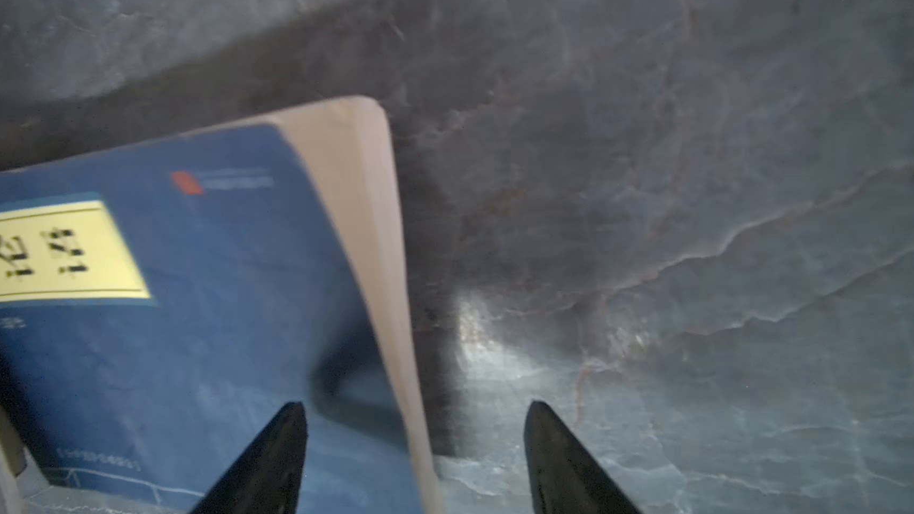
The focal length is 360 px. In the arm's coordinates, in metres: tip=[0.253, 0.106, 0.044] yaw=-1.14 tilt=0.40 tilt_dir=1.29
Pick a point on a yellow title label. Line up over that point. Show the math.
Yellow title label: pixel (43, 252)
Where the gripper would land: (438, 353)
Offset right in the picture ≈ -0.125 m
Offset up in the picture ≈ 0.033 m
Picture right, in the arm's axes = (cos(yaw), sin(yaw)) = (cos(-1.14), sin(-1.14)) = (0.418, -0.909)
Picture up, in the arm's axes = (-sin(yaw), cos(yaw)) = (0.909, 0.418)
Move = offset right * picture right + offset up * picture up = -0.125 * (0.418, -0.909) + 0.033 * (0.909, 0.418) = (-0.022, 0.127) m
Target = tip + move = (0.253, 0.106) + (-0.022, 0.127) = (0.231, 0.233) m
Length of the move = sqrt((-0.022)^2 + 0.127^2) = 0.129 m
Already lined up (within 0.02 m)? 0.129 >= 0.02, so no
